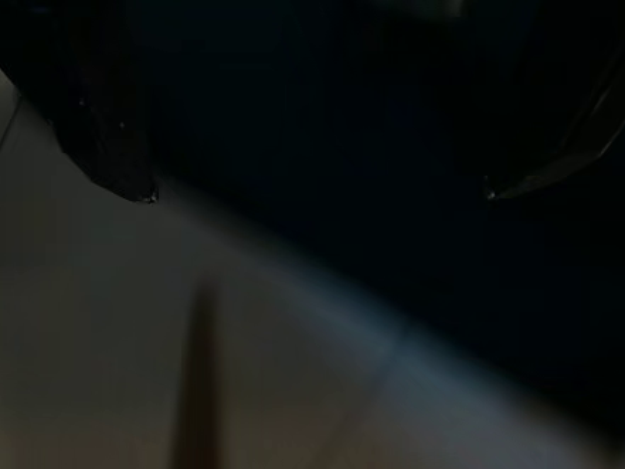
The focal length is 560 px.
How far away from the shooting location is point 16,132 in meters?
0.707

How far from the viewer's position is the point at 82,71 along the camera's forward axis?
0.247 ft

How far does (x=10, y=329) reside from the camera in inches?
29.59

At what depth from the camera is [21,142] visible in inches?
27.92

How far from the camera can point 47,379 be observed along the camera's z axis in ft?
2.499

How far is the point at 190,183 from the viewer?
693 mm

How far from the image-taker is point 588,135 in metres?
0.089
